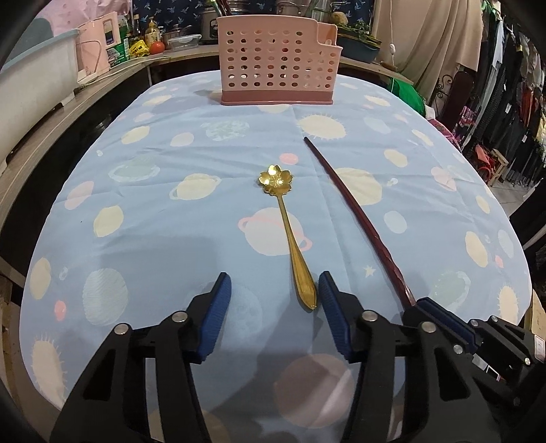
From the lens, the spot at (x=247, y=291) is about 123 mm away.
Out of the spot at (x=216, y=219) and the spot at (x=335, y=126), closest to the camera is the spot at (x=216, y=219).
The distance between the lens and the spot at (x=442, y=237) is 154 mm.
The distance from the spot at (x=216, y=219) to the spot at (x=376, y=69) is 914 mm.
